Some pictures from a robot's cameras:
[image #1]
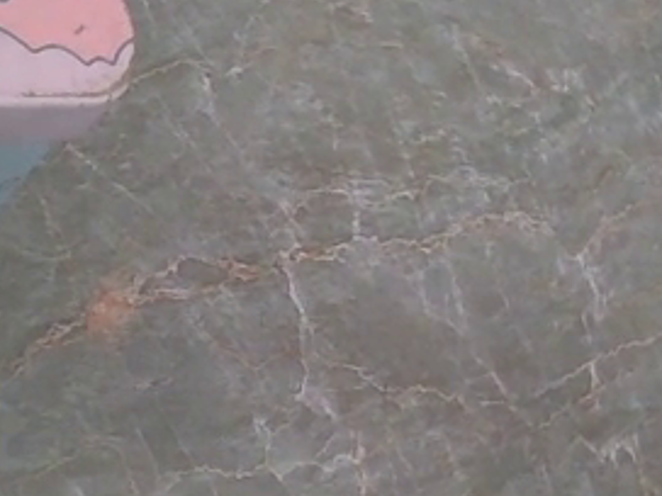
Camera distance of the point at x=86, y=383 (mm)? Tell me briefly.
Approximately 227mm.

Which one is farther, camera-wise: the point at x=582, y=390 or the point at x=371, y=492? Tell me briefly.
The point at x=582, y=390 sits farther back.

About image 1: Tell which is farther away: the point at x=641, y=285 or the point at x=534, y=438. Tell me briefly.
That's the point at x=641, y=285.

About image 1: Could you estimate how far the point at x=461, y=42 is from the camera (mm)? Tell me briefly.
381mm from the camera.

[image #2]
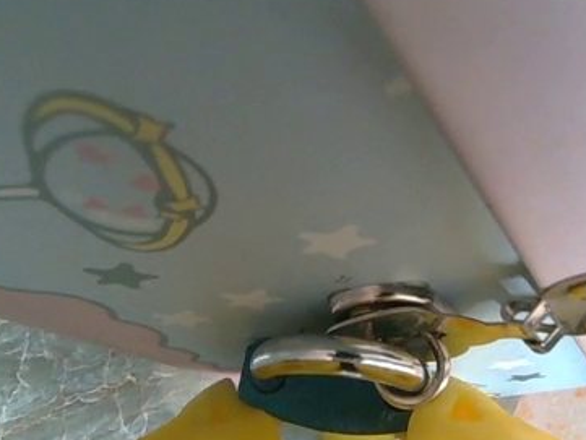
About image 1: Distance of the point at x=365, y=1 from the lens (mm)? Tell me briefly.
It's 353mm away.

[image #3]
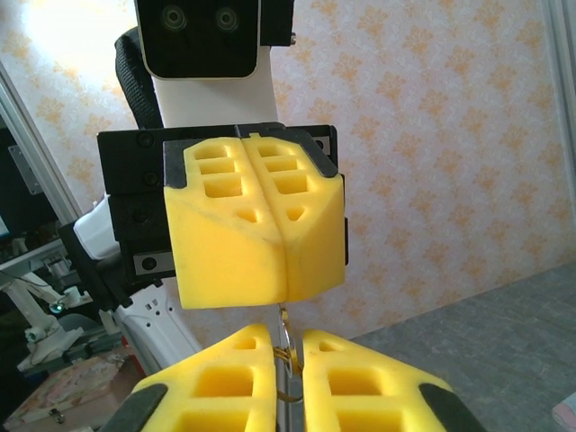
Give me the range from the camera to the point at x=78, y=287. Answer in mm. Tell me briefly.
1168mm from the camera.

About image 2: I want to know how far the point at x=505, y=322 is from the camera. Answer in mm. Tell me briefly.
About 76mm.

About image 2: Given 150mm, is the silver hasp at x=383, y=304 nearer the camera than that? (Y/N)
Y

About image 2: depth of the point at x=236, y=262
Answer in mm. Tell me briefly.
67mm or so.

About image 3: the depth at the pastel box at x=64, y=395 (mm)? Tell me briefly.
The depth is 788mm.

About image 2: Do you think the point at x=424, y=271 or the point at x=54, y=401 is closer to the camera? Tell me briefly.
I'd say the point at x=424, y=271.

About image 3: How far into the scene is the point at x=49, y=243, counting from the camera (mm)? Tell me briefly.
Roughly 859mm from the viewpoint.

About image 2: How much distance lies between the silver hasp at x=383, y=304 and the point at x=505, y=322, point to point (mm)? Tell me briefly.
They're about 17mm apart.

